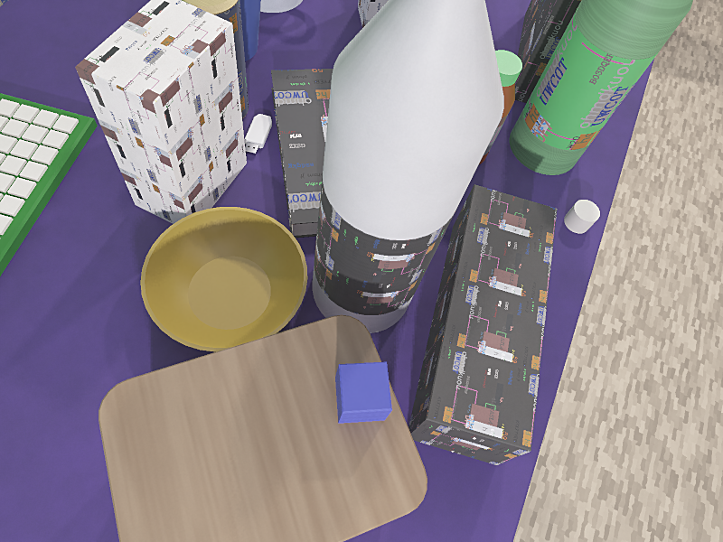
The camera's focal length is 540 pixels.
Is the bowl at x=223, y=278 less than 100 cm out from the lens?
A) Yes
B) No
A
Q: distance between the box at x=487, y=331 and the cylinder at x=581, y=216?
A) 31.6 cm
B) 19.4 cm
B
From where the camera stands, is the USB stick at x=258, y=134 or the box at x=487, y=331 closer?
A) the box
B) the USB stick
A
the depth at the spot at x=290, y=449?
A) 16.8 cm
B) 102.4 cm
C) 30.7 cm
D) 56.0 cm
C
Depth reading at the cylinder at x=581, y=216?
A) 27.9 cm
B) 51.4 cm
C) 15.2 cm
B
